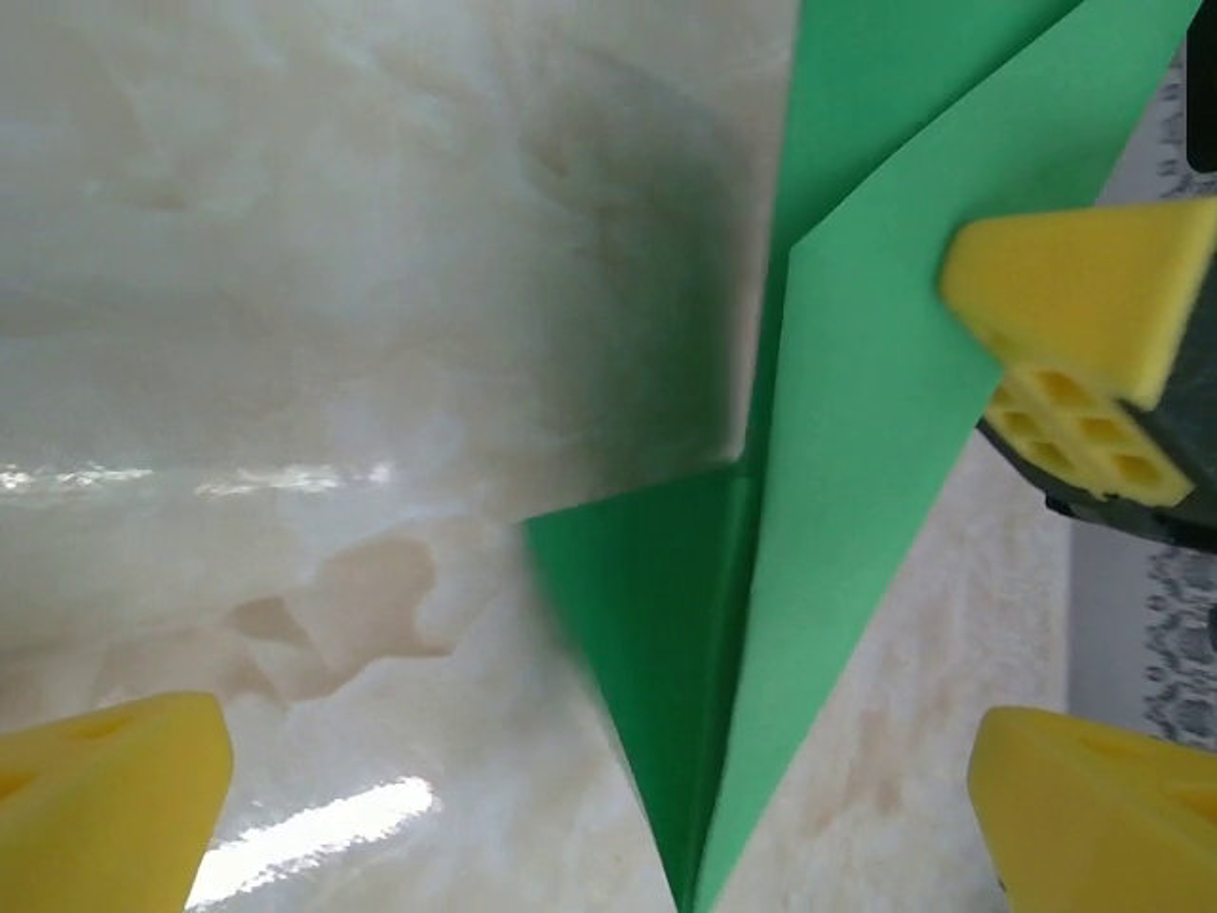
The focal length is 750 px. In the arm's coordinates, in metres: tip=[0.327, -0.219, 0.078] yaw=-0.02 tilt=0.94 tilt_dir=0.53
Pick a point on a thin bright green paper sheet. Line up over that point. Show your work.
Thin bright green paper sheet: at (871, 428)
Spot straight below the gripper: (332, 643)
Offset right in the picture ≈ 0.052 m
Offset up in the picture ≈ 0.039 m
Picture right, in the arm's axes = (cos(yaw), sin(yaw)) = (cos(-0.02), sin(-0.02)) = (1.000, -0.020)
Picture up, in the arm's axes = (-sin(yaw), cos(yaw)) = (0.020, 1.000)
Move = offset right × picture right + offset up × picture up = 0.052 × (1.000, -0.020) + 0.039 × (0.020, 1.000) = (0.053, 0.038) m
New position = tip + move = (0.327, -0.219) + (0.053, 0.038) = (0.380, -0.181) m
Length of the move = √(0.053² + 0.038²) = 0.065 m
Lined up to begin with (within 0.02 m)? 0.065 ≥ 0.02, so no
